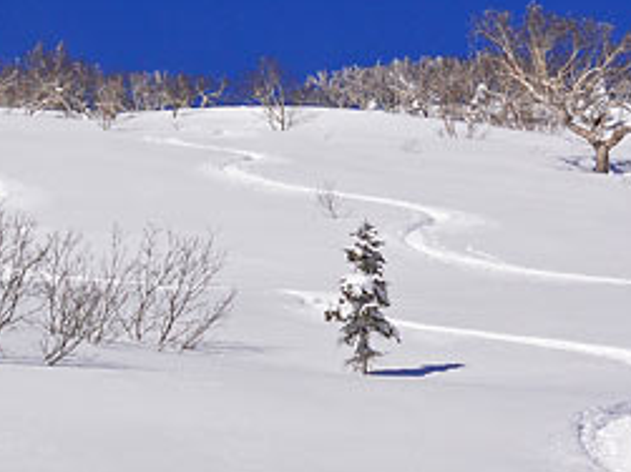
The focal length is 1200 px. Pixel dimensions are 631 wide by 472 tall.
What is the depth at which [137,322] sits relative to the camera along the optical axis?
1521 centimetres

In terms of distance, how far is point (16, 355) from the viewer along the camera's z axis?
1292 cm

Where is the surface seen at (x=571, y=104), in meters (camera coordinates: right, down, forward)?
(9.67, -4.95, 45.49)

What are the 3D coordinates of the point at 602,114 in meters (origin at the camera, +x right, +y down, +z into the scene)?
(10.25, -4.34, 43.14)

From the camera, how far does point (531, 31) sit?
4781 cm

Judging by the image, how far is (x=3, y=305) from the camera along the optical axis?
46.8 ft

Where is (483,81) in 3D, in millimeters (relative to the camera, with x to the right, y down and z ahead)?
(10433, -9524, 74782)

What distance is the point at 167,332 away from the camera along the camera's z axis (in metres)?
15.5

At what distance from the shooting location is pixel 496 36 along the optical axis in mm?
48022

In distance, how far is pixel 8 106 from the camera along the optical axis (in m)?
77.1

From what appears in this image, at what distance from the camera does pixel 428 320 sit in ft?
61.8

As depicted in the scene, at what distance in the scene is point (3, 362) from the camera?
469 inches
